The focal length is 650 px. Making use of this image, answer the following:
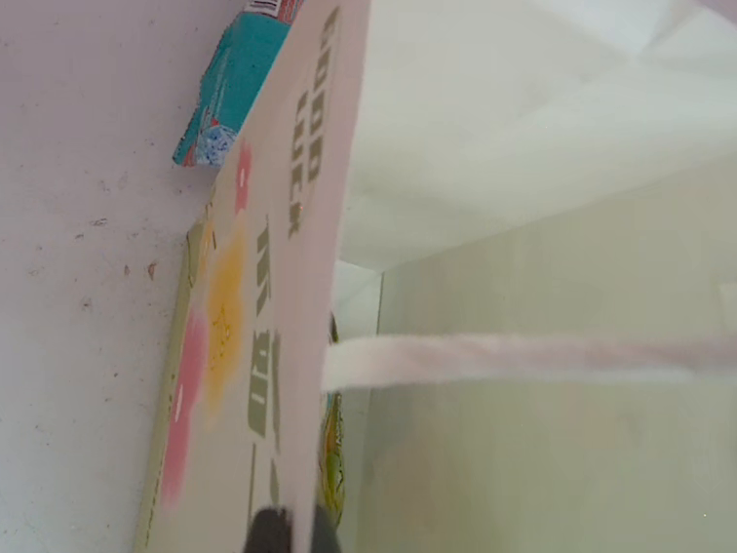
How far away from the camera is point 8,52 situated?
0.301 metres

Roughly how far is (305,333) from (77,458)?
25.4 cm

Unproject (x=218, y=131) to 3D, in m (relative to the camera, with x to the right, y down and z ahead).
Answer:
(-0.073, -0.066, 0.304)

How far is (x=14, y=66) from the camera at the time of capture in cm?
30.2

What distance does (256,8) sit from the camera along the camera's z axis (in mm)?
313

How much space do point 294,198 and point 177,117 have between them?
10.32 inches

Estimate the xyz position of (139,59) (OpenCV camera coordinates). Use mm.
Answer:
(-124, -110, 328)

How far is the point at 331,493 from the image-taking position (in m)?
0.293

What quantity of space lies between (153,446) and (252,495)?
9.02 inches

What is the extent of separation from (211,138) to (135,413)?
0.128m

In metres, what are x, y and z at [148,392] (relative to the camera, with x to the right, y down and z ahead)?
(-0.108, 0.051, 0.313)

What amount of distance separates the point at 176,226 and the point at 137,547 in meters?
0.139

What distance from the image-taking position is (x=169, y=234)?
325 mm

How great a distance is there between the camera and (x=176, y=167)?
1.082 ft

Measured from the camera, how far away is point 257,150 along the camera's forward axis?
12.9 cm

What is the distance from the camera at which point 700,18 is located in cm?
11.7

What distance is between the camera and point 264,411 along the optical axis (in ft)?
0.330
